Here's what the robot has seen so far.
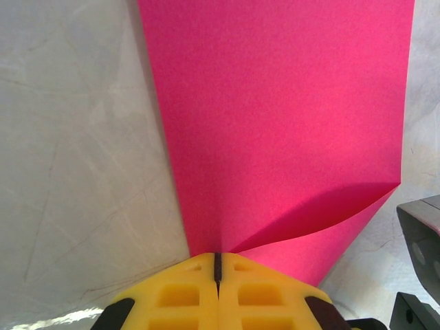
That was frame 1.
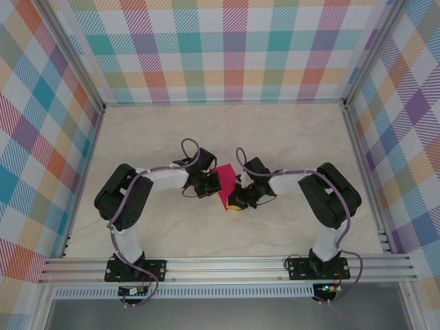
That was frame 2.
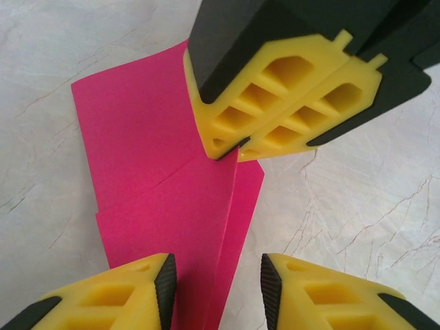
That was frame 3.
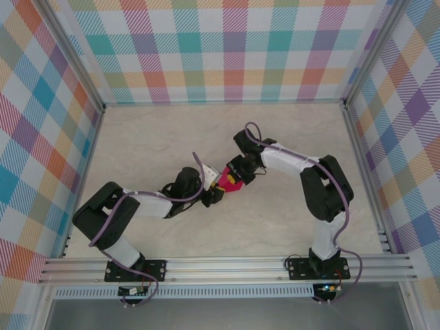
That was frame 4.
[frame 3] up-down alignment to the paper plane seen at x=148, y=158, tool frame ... up 9 millimetres
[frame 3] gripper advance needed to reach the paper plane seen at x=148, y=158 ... 71 millimetres
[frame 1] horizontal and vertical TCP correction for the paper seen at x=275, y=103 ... right 17 millimetres, up 54 millimetres
